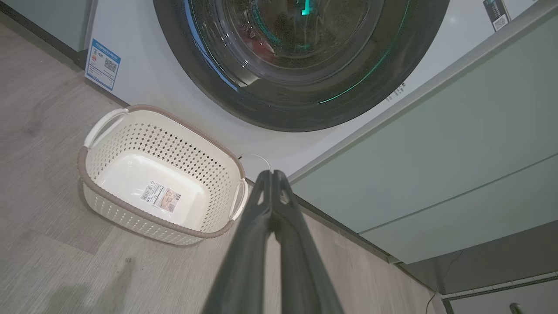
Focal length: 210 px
1. What's the distance from my viewpoint to the point at (x=487, y=125)?
Depth: 485 millimeters.
2. How far is the point at (x=437, y=216) located from the point at (x=77, y=14)?
Around 1176 millimeters, point to point.
3. please estimate depth for the point at (x=123, y=288)
Estimated at 386 millimeters.
4. For this image, is the point at (x=77, y=14) less than 970 millimeters away from the camera? Yes or no?
Yes
5. Is the point at (x=141, y=274) at less than 900 millimeters from the camera? Yes or no?
Yes
6. Does the camera see the point at (x=288, y=110) from a shorter distance than the point at (x=448, y=215)? Yes or no?
Yes
7. What is the depth value of the point at (x=437, y=216)?
Maybe 759 millimeters.
